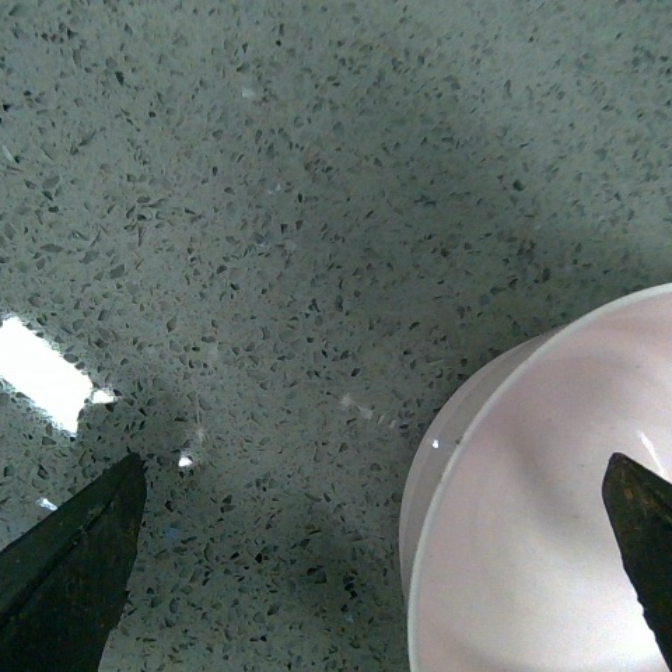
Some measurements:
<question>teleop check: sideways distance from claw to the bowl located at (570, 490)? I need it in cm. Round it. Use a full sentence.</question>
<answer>For the fingers to line up with the bowl located at (570, 490), the hand should shift 6 centimeters right.</answer>
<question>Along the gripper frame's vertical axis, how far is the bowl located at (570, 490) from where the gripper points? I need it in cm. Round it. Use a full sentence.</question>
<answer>The TCP, moving up or down in the end effector's frame to center on the bowl located at (570, 490), needs to go 4 centimeters down.</answer>
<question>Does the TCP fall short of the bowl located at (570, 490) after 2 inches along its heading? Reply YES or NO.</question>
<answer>NO</answer>
